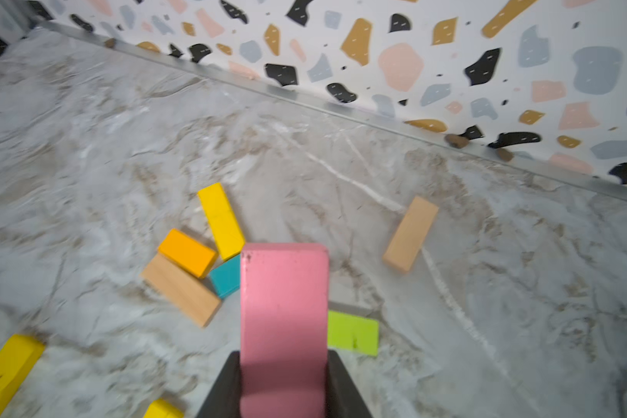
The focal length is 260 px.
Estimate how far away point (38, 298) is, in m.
0.282
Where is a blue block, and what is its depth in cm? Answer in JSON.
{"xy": [226, 275], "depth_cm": 27.6}
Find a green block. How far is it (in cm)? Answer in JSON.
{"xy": [352, 331], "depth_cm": 25.3}
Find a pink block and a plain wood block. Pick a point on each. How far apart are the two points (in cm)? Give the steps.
Pink block: pixel (282, 270), depth ≈ 8.1 cm
Plain wood block: pixel (167, 278), depth ≈ 27.5 cm
Difference in the image plane ≈ 13.1 cm
Depth difference = 27.5 - 8.1 = 19.4 cm
Distance = √(difference in the image plane² + depth difference²) = √(13.1² + 19.4²) = 23.4 cm
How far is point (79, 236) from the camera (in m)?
0.311
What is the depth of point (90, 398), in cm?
24.5
